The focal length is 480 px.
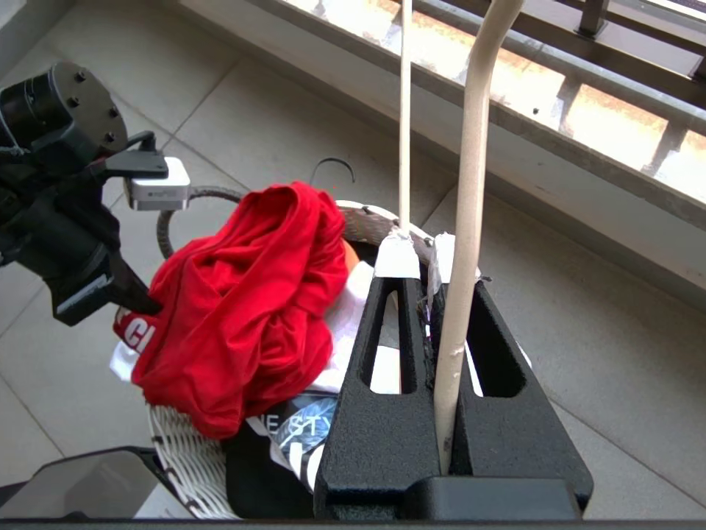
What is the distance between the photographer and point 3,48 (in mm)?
1285

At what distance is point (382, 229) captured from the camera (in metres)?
0.517

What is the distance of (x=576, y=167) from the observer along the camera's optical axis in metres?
0.561

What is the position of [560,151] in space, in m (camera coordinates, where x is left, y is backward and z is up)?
(-0.247, -0.556, 0.136)

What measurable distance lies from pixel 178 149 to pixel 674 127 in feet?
3.066

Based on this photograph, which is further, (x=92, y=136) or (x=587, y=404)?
(x=587, y=404)

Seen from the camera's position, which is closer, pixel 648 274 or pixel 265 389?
pixel 265 389

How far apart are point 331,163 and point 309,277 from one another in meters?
0.566

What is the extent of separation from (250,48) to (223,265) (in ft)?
2.602

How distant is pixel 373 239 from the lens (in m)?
0.532

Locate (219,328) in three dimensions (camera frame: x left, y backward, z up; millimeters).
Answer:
(105, -388, -51)

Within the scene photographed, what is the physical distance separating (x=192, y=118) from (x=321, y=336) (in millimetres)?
832

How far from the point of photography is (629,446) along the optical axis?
2.161ft

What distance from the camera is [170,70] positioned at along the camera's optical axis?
3.768 feet

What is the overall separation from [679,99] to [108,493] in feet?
2.606

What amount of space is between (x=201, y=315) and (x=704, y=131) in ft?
1.751

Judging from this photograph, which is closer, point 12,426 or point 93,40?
point 12,426

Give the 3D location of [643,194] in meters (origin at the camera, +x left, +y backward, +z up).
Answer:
(-0.327, -0.517, 0.079)

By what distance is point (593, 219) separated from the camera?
662 mm

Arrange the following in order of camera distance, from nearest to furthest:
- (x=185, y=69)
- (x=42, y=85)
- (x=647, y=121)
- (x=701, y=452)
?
(x=42, y=85), (x=647, y=121), (x=701, y=452), (x=185, y=69)

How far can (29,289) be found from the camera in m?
1.056

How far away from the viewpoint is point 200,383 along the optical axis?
1.290 feet

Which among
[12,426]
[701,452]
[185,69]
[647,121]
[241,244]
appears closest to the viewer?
[241,244]
